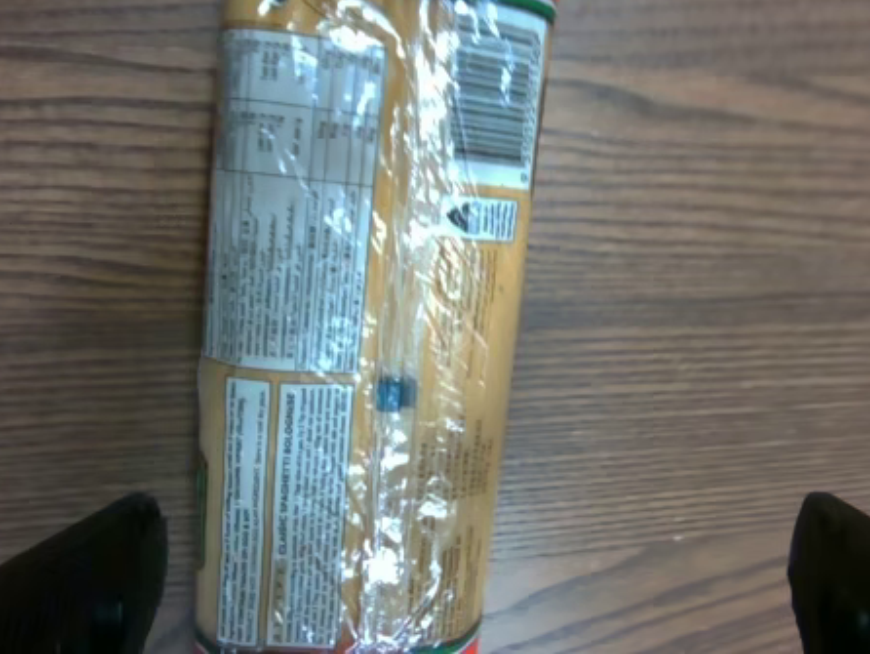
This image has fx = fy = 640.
Looking through the wrist camera, the vertical separation between the gripper's forward line and the barcode at x=496, y=96 is 4.9 cm up.
Lining the jaws up with the packet at x=359, y=303 requires a translation of 2.7 cm left and 0.2 cm up.
The TCP must translate sideways to align with the barcode at x=496, y=96, by 0.8 cm right.
In camera coordinates, the packet at x=359, y=303 has a depth of 16.0 cm.
